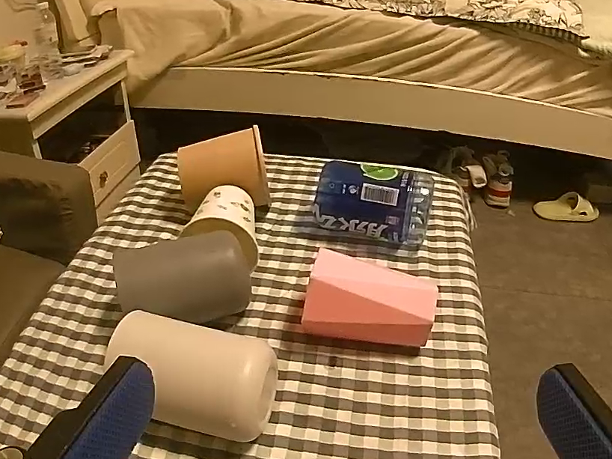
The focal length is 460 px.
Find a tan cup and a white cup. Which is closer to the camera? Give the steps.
Tan cup: at (233, 157), depth ~ 44.7 cm
White cup: at (225, 208), depth ~ 39.1 cm
Comparison: 39.1 < 44.7
Closer: white cup
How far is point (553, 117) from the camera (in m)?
1.230
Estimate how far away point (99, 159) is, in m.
1.173
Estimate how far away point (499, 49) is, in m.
1.172
